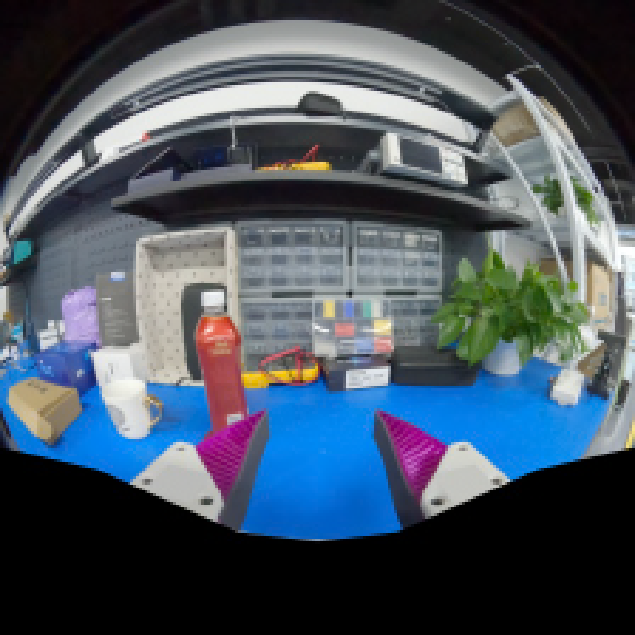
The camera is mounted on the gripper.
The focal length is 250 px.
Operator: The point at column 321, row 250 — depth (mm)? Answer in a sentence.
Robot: The point at column 321, row 250 sits 601 mm from the camera.
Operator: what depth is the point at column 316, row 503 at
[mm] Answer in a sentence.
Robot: From the viewpoint of this photo, the point at column 316, row 503 is 215 mm away.
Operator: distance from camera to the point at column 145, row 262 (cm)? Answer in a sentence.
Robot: The point at column 145, row 262 is at a depth of 48.6 cm.
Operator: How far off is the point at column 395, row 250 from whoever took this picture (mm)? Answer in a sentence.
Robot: The camera is separated from the point at column 395, row 250 by 620 mm.
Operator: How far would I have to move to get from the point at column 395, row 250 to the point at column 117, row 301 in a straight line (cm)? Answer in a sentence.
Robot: A straight line from the point at column 395, row 250 to the point at column 117, row 301 would be 75.5 cm long.
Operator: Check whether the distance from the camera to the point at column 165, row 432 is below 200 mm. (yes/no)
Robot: no
